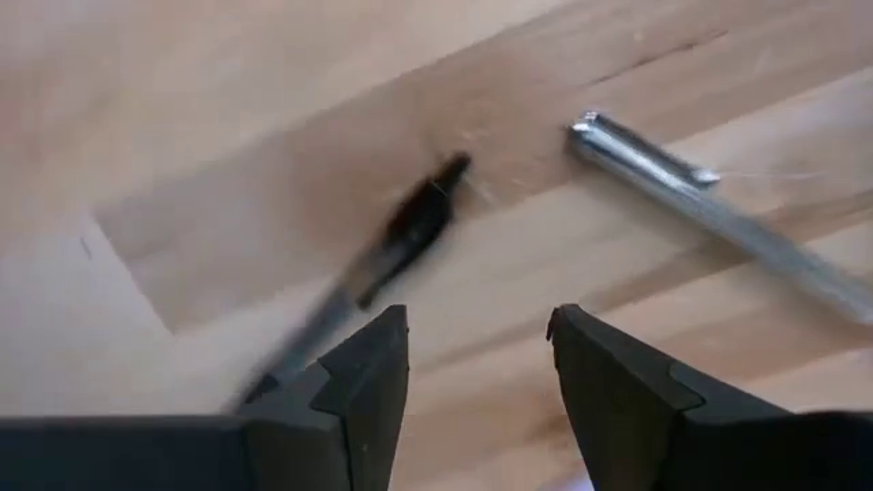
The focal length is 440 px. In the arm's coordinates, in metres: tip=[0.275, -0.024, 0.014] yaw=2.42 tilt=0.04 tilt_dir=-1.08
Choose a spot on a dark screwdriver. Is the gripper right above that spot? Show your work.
Dark screwdriver: at (403, 233)
Spot straight below the gripper: (483, 274)
Error right in the image: about -0.024 m
Error up in the image: about 0.014 m
Image right, in the arm's axes = (cos(yaw), sin(yaw)) = (cos(2.42), sin(2.42)) = (-0.751, 0.661)
Image up, in the arm's axes = (-sin(yaw), cos(yaw)) = (-0.661, -0.751)
Move = error right * image right + error up * image up = -0.024 * (-0.751, 0.661) + 0.014 * (-0.661, -0.751) = (0.009, -0.026) m
Goal = tip + move = (0.275, -0.024) + (0.009, -0.026) = (0.284, -0.050) m
Distance to move = sqrt(0.009^2 + (-0.026)^2) = 0.028 m
Lined up (within 0.02 m)? 0.028 >= 0.02, so no
